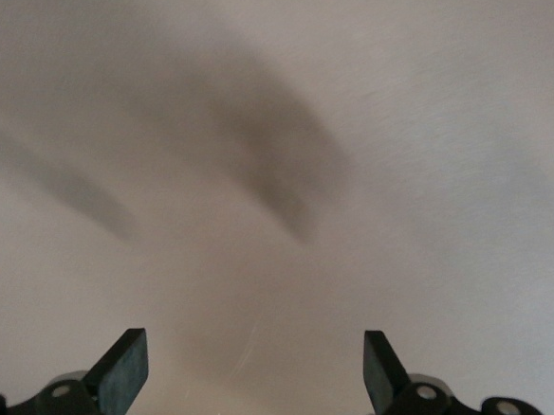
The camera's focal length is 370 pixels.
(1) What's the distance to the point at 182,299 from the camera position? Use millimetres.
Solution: Roughly 219 mm
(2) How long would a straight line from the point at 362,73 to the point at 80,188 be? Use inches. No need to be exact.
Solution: Roughly 6 in
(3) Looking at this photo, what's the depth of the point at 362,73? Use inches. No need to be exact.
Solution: Roughly 6 in
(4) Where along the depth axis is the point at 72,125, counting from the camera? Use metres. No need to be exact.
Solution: Roughly 0.16 m
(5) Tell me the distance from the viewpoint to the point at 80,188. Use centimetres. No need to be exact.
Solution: Roughly 18 cm
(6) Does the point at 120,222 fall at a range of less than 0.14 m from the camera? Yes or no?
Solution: No
